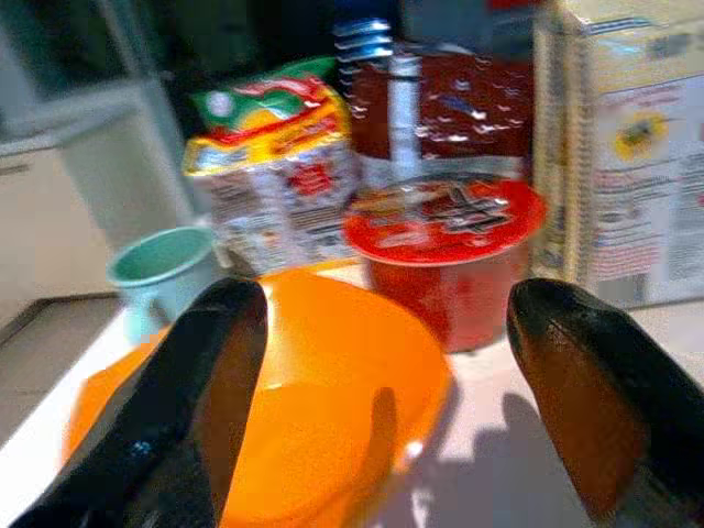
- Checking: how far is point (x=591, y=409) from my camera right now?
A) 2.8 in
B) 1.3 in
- A
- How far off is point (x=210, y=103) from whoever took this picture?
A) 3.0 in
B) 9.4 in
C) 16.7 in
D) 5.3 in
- C
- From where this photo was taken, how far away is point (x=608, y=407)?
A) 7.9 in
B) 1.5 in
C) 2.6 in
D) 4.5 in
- C
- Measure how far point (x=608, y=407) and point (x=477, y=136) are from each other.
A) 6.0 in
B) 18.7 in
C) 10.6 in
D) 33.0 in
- C
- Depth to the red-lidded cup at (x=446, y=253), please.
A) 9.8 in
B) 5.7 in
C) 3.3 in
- A
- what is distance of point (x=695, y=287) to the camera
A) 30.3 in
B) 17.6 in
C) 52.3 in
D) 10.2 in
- D
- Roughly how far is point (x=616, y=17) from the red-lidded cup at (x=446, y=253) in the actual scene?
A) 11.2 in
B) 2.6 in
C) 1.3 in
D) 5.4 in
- D
